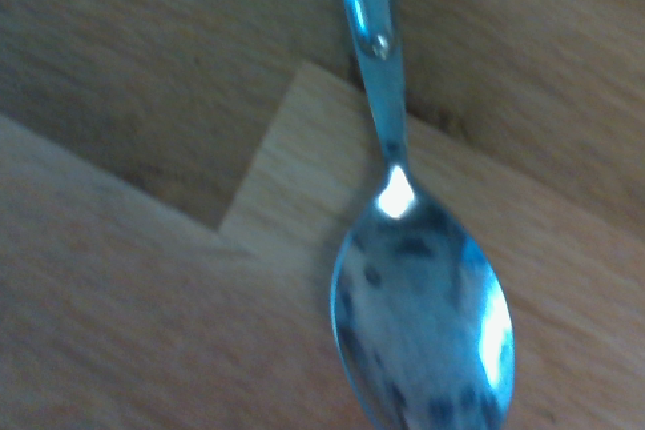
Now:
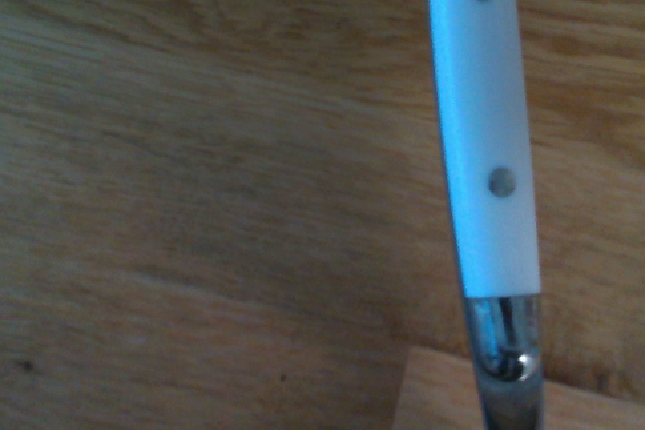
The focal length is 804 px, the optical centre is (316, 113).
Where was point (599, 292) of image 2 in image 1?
[455, 49]
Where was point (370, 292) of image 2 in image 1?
[280, 9]
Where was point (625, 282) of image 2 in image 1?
[477, 47]
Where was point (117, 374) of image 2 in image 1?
[65, 24]
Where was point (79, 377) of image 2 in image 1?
[33, 18]
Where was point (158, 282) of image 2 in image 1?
out of view
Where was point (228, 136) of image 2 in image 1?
out of view
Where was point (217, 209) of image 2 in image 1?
out of view
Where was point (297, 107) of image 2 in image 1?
out of view
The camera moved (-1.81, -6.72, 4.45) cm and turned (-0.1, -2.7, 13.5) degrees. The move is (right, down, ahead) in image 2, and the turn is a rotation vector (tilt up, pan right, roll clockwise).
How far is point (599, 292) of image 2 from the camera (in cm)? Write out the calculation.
In image 1: (455, 49)
Lens distortion: small
With the camera's turn undone = (455, 49) rotated by (0.1, 2.7, -13.5) degrees = (475, 12)
Disparity in y = 12 - 292 = -280 px
Pixels from centre = 12 - 113 = -101 px
Depth = (focal length × move down - pixels from centre × move ahead) / disparity = (804 × (-6.72) - (-101) × 4.45) / (-280) = (-5402.88 - (-449.45)) / (-280) = -4953.43 / (-280) = 17.7 cm
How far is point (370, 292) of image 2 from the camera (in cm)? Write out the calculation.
In image 1: (280, 9)
Lens distortion: small
With the camera's turn undone = (280, 9) rotated by (0.1, 2.7, -13.5) degrees = (294, 15)
Disparity in y = 15 - 292 = -277 px
Pixels from centre = 15 - 113 = -98 px
Depth = (focal length × move down - pixels from centre × move ahead) / disparity = (804 × (-6.72) - (-98) × 4.45) / (-277) = (-5402.88 - (-436.1)) / (-277) = -4966.78 / (-277) = 17.9 cm
